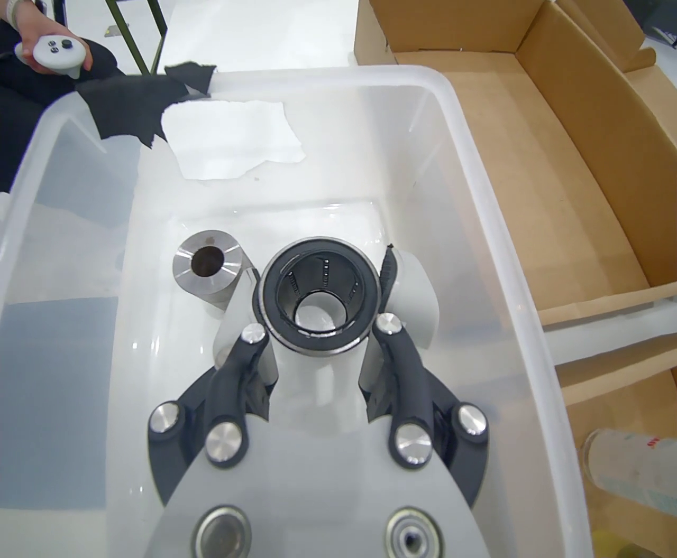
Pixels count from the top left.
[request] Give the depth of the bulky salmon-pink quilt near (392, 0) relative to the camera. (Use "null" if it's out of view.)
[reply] null
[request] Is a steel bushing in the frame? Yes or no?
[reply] yes
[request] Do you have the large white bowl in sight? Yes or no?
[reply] no
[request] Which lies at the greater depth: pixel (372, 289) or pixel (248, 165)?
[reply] Pixel (248, 165), I'd say.
